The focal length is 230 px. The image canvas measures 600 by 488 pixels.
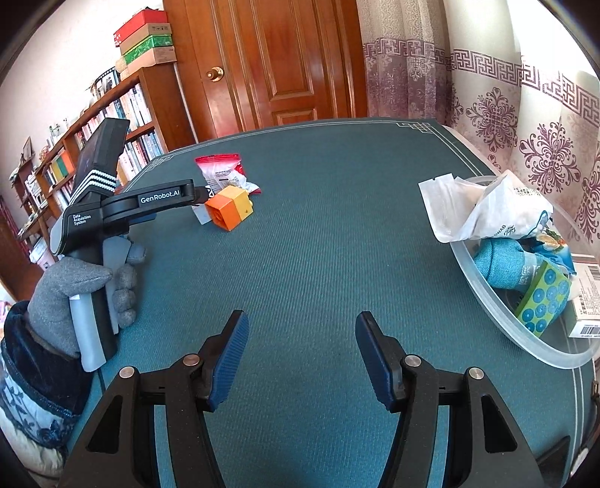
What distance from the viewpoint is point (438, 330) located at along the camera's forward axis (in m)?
0.130

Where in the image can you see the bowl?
[498,312]

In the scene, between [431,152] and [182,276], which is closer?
[182,276]

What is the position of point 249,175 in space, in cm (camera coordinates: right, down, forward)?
(-7.5, -11.3, 31.4)

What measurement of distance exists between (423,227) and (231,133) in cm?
101.0

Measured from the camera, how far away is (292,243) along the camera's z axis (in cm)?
20.7

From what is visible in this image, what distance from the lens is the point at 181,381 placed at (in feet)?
0.200

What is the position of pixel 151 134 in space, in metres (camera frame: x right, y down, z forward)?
(-0.681, -0.542, 0.783)

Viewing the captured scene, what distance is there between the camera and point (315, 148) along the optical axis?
0.344m

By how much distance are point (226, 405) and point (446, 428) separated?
0.136 meters

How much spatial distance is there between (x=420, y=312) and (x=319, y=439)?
0.348 ft

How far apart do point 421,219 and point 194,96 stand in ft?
3.576

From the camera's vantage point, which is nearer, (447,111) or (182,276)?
(182,276)

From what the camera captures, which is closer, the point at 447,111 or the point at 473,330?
the point at 473,330

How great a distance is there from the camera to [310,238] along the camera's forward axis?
20.7 cm

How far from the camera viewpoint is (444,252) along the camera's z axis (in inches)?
6.82

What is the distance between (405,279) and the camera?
0.164 meters

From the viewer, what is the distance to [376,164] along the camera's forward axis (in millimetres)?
286
